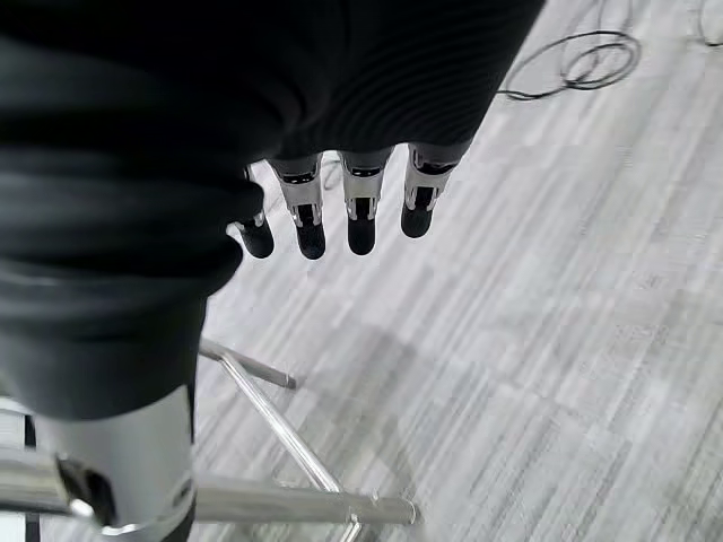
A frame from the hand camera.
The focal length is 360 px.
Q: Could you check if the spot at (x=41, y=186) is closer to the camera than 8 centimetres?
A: Yes
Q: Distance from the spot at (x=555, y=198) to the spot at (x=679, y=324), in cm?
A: Somewhere around 33.4 centimetres.
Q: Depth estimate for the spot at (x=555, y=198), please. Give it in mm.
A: The depth is 767 millimetres.
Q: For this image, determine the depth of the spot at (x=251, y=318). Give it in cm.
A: Close to 118.3 centimetres.
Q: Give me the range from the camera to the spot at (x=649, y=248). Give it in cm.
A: The depth is 62.7 centimetres.
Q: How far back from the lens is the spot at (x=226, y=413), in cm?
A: Estimated at 107.0 centimetres.
